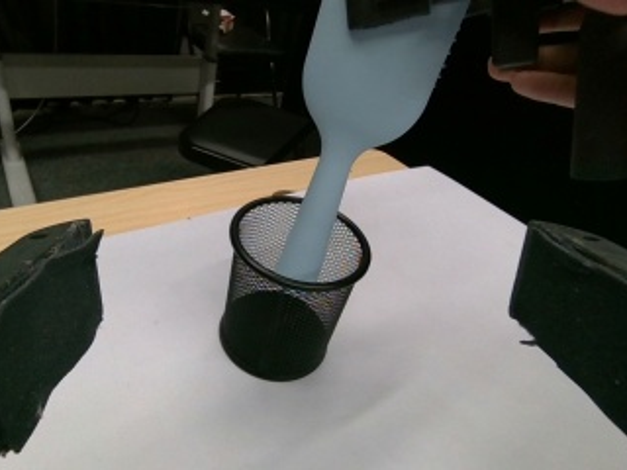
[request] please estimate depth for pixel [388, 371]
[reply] Approx. 32.7 centimeters
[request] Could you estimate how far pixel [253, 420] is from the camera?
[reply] Approx. 26.8 centimeters
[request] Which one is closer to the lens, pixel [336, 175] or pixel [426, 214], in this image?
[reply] Pixel [336, 175]
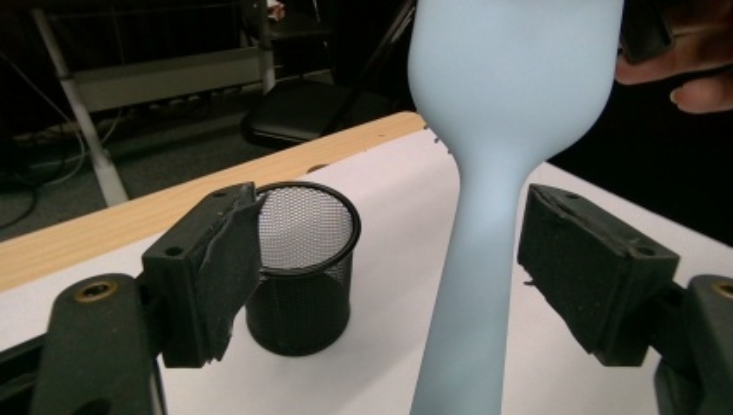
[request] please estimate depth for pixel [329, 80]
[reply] Approx. 238.1 centimeters
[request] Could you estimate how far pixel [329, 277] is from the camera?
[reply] Approx. 23.2 centimeters
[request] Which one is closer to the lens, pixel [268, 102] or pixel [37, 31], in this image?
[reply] Pixel [268, 102]
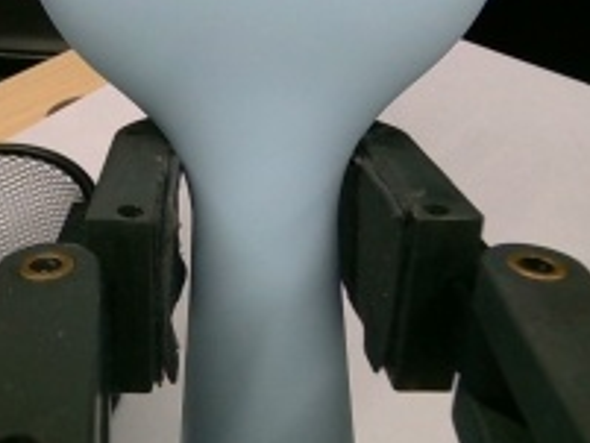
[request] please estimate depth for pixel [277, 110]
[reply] Approx. 8.4 centimeters
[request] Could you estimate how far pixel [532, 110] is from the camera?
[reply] Approx. 45.0 centimeters
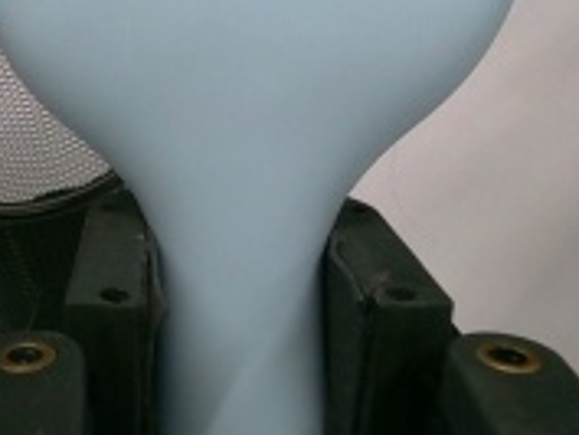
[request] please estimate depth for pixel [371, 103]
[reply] Approx. 8.2 centimeters
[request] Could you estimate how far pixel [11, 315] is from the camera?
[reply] Approx. 23.7 centimeters
